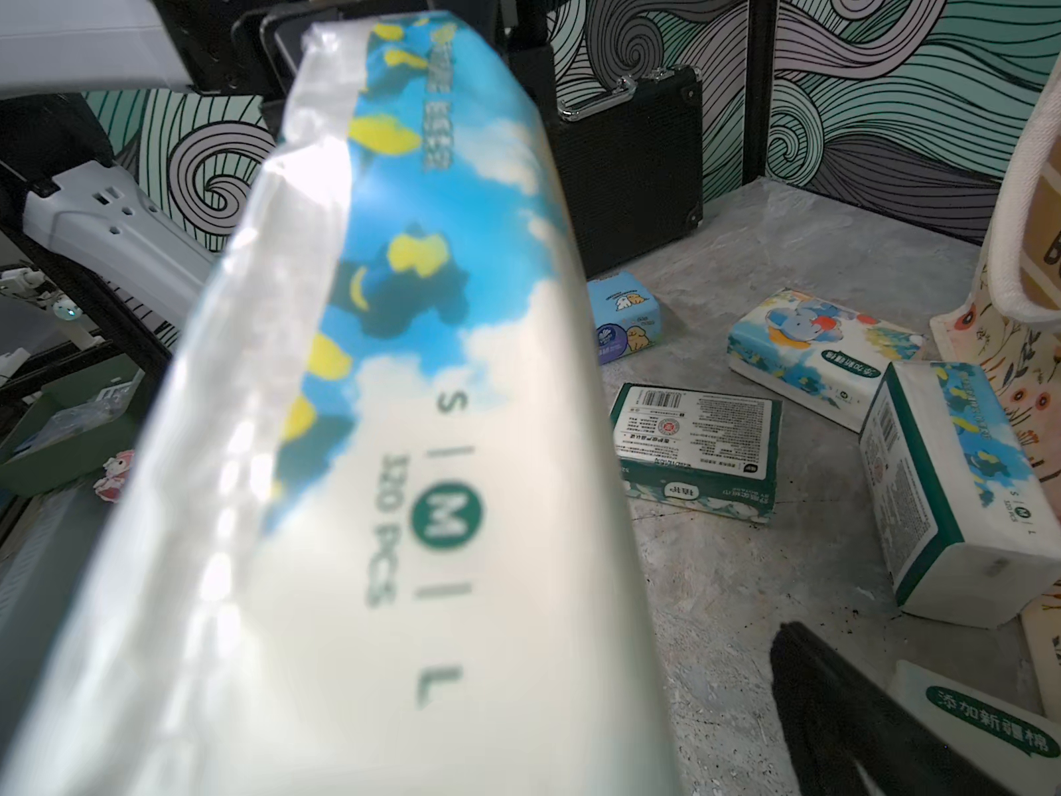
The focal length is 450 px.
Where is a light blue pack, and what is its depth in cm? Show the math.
Location: (622, 305)
Edge pixels: (619, 273), (632, 352)
Size in the image = sqrt((632 - 619)^2 + (352 - 273)^2) = 80 px
Actual size ≈ 9.5 cm
Distance = focal length * actual size / size in the image = 450 * 9.5 / 80 = 53.4 cm
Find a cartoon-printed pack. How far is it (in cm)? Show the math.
Location: (803, 346)
Edge pixels: (795, 401), (842, 307)
Size in the image = sqrt((842 - 795)^2 + (401 - 307)^2) = 105 px
Actual size ≈ 9.7 cm
Distance = focal length * actual size / size in the image = 450 * 9.7 / 105 = 41.6 cm
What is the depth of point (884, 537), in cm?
32.0
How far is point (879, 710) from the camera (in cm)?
7.0
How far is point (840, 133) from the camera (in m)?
0.67
